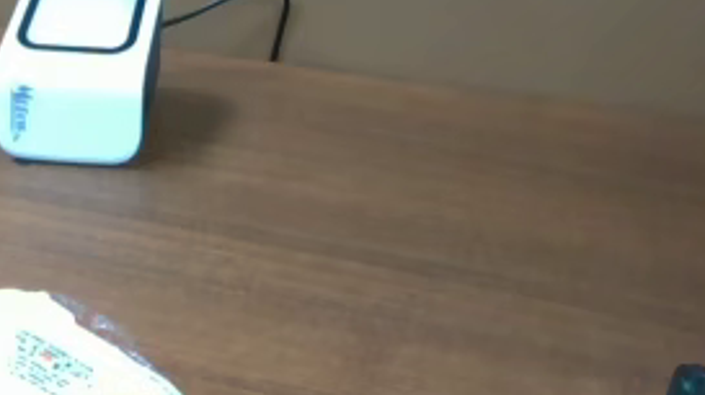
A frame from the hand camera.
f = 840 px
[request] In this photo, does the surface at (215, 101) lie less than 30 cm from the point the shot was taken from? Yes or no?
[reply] No
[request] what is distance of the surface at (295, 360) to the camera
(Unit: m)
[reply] 0.372 m
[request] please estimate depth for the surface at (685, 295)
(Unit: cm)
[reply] 44.5 cm
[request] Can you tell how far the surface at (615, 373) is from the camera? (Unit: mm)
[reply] 392 mm
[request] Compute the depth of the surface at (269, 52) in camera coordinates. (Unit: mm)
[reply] 641 mm
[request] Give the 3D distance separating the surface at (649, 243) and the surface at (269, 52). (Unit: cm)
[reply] 30.7 cm
